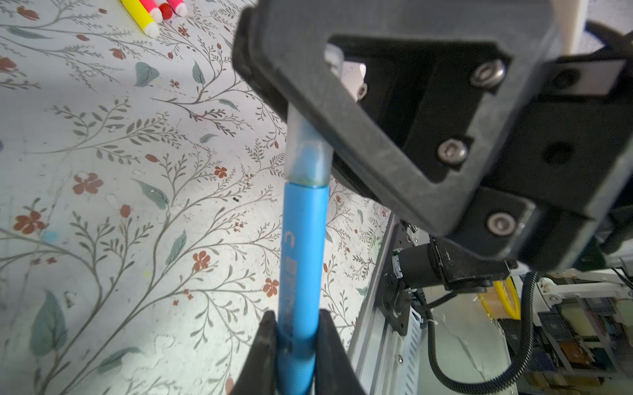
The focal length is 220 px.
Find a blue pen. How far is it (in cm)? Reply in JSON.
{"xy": [301, 273], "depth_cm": 6.7}
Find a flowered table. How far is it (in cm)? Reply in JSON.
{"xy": [102, 205], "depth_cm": 16.1}
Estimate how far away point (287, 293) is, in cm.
6.9
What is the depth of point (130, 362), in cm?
14.1
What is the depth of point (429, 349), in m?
0.342
